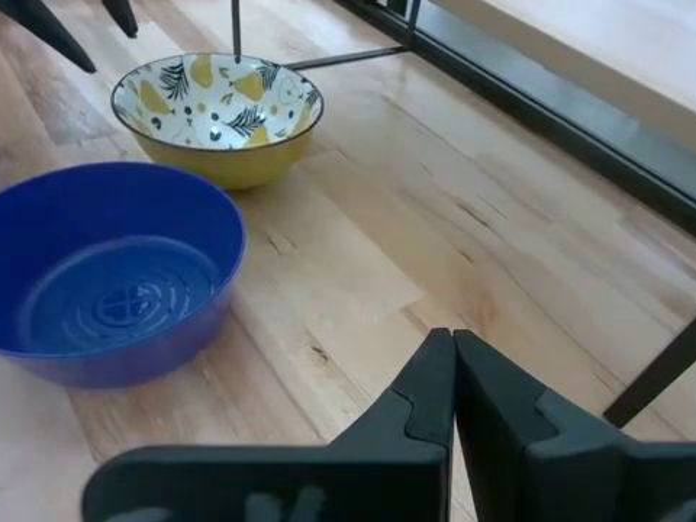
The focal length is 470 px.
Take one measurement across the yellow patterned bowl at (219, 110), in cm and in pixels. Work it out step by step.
Physical size ≈ 11.9 cm
Edges: (125, 76), (304, 147)
Size in the image = √((304 − 125)² + (147 − 76)²) = 193 px
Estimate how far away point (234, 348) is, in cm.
23.2
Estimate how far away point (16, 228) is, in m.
0.220
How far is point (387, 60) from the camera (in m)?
0.501
